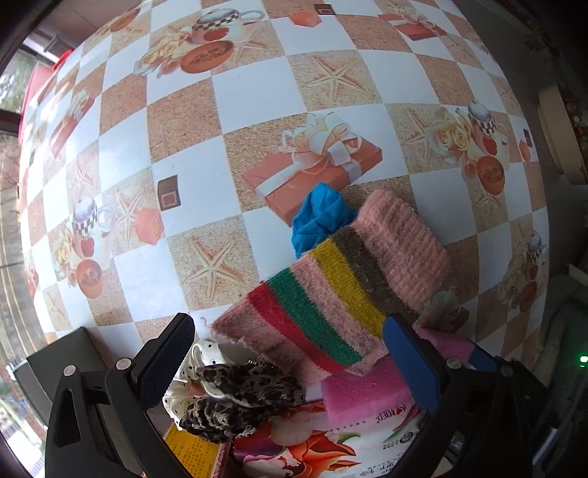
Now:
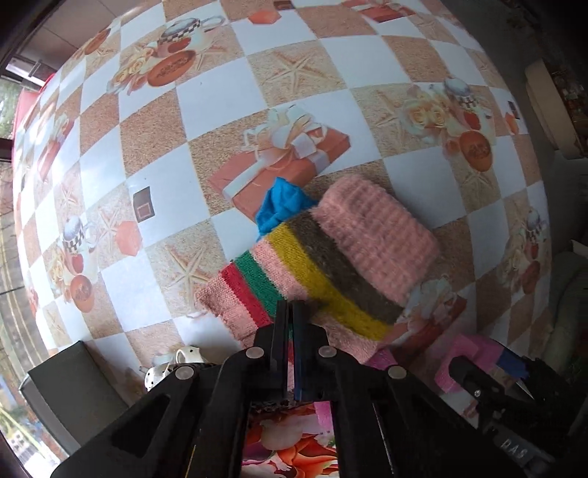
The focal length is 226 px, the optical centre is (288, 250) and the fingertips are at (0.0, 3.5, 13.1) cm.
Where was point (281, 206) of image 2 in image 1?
[322, 211]
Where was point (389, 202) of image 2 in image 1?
[416, 221]
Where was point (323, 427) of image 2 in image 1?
[333, 424]
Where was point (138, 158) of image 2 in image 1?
[166, 144]
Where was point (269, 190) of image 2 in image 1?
[309, 194]
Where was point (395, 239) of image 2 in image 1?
[421, 256]
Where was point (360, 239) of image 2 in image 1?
[394, 256]
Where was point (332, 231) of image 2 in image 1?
[373, 249]
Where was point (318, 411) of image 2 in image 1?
[328, 409]
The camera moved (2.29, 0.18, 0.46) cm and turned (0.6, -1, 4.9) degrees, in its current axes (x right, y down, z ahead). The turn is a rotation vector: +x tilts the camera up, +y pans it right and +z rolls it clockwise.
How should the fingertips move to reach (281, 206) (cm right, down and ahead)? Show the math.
In image 1: (322, 211)
Lens distortion: small
Without the rotation = (322, 211) rotated by (-0.6, 1, -4.9) degrees = (323, 210)
Shift in x = 323 − 281 = 42 px
Pixels from centre = 323 − 288 = 35 px
Depth = (focal length × move right − pixels from centre × move ahead) / shift = (226 × 2.29 − 35 × 0.46) / 42 = (517.54 − 16.1) / 42 = 501.44 / 42 = 11.9 cm
Right of the camera = (x − centre x) × depth / focal length = (281 − 288) × 11.9 / 226 = -0.4 cm
Down from the camera = (y − centre y) × depth / focal length = (206 − 250) × 11.9 / 226 = -2.3 cm
From the fingertips = (right, down, depth) − fingertips = (-0.4, -2.3, 11.9) − (0.0, 3.5, 13.1) = (-0.4, -5.8, -1.2) cm
Between the fingers? no
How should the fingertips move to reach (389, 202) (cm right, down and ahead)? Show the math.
In image 1: (416, 221)
Lens distortion: too large to triangulate
Estimated depth ≈ 12.2 cm
Right of the camera ≈ 6.0 cm
Down from the camera ≈ -2.9 cm
From the fingertips = (right, down, depth) − fingertips = (6.0, -2.9, 12.2) − (0.0, 3.5, 13.1) = (6.0, -6.4, -0.9) cm
Between the fingers? no
